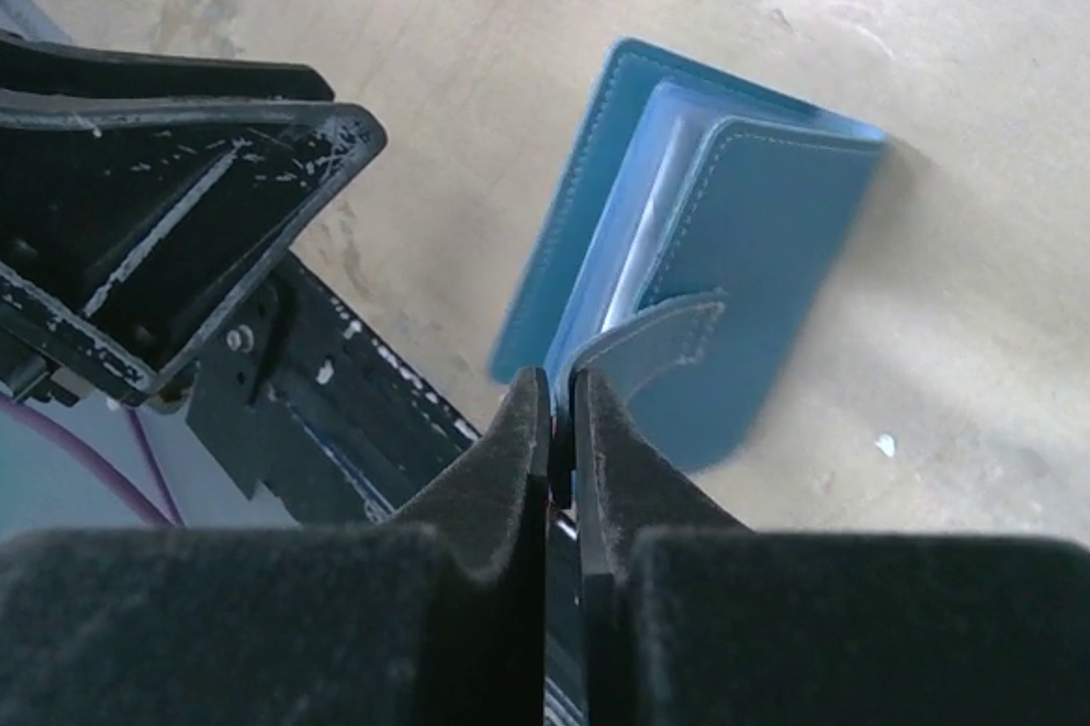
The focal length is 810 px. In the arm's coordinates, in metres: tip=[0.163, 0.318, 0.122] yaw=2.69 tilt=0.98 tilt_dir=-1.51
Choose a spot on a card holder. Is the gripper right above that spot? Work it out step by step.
Card holder: at (713, 183)
Where the gripper would land: (686, 352)
Offset right in the image ≈ 0.010 m
Offset up in the image ≈ 0.038 m
Image right, in the arm's axes = (cos(yaw), sin(yaw)) = (cos(2.69), sin(2.69)) = (-0.900, 0.436)
Image up, in the arm's axes = (-sin(yaw), cos(yaw)) = (-0.436, -0.900)
Move = offset right × image right + offset up × image up = 0.010 × (-0.900, 0.436) + 0.038 × (-0.436, -0.900) = (-0.026, -0.030) m
New position = tip + move = (0.163, 0.318) + (-0.026, -0.030) = (0.137, 0.288) m
Distance to move = √((-0.026)² + (-0.030)²) = 0.040 m
Lined up (within 0.02 m)? 0.040 ≥ 0.02, so no
